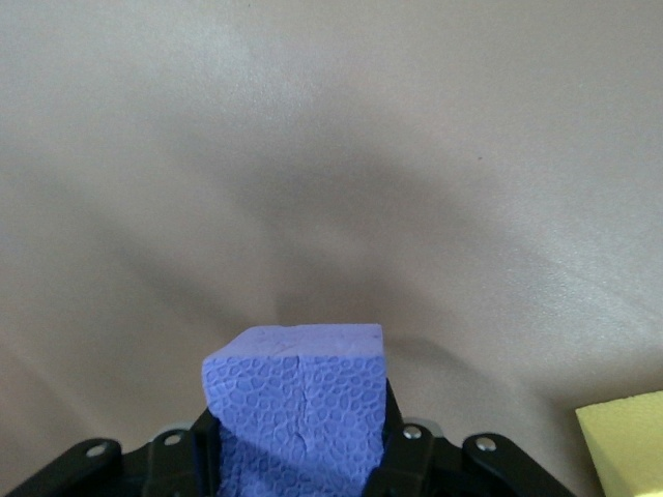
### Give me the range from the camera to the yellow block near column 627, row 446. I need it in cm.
15.4 centimeters

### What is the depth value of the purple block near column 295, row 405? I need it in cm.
11.7 centimeters

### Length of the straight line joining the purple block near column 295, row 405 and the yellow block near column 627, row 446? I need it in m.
0.133 meters

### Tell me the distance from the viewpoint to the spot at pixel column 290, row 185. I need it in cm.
21.9 centimeters

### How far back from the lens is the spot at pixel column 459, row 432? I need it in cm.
20.3 centimeters

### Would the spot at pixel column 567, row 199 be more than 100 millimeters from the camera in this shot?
yes

